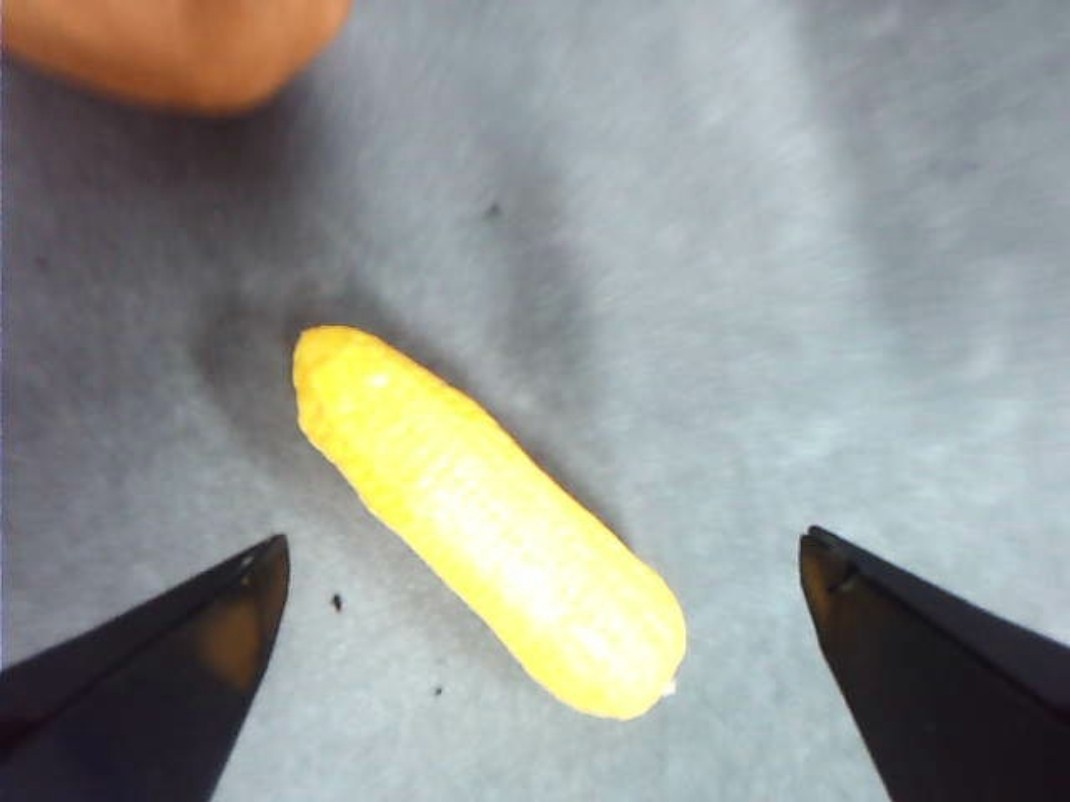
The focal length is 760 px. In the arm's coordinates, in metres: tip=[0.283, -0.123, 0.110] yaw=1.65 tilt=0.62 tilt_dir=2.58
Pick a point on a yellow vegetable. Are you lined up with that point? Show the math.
Yellow vegetable: at (494, 517)
Where the gripper would land if lowered straight down: (441, 556)
Offset right in the picture ≈ 0.011 m
Offset up in the picture ≈ 0.009 m
Picture right, in the arm's axes = (cos(yaw), sin(yaw)) = (cos(1.65), sin(1.65)) = (-0.079, 0.997)
Picture up, in the arm's axes = (-sin(yaw), cos(yaw)) = (-0.997, -0.079)
Move = offset right × picture right + offset up × picture up = 0.011 × (-0.079, 0.997) + 0.009 × (-0.997, -0.079) = (-0.010, 0.010) m
New position = tip + move = (0.283, -0.123) + (-0.010, 0.010) = (0.273, -0.113) m
Distance to move = √((-0.010)² + 0.010²) = 0.014 m
Lined up (within 0.02 m)? 0.014 < 0.02, so yes
